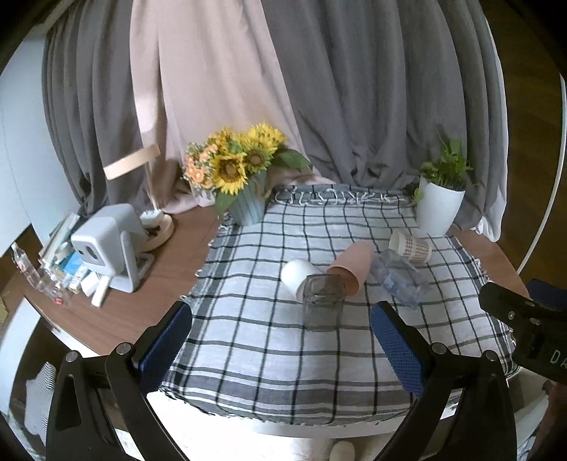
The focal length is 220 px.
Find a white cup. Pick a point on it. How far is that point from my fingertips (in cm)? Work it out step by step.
Where the fingertips would meet: at (280, 297), depth ≈ 13.1 cm
White cup: at (294, 274), depth ≈ 37.8 cm
Forward = object depth - fingertip depth = 37.8 - 13.1 = 24.7 cm
Right of the fingertips ≈ 2.4 cm
Down from the fingertips ≈ 2.4 cm
Distance = sqrt(forward^2 + right^2 + down^2) = sqrt(24.7^2 + 2.4^2 + 2.4^2) = 24.9 cm
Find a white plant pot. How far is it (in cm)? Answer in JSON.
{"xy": [436, 210], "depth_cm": 46.3}
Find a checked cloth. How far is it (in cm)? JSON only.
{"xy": [248, 359], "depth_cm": 31.2}
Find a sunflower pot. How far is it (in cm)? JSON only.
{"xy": [247, 210], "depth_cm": 58.4}
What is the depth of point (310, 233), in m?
0.562
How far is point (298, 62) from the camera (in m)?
0.439
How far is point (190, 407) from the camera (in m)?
0.260
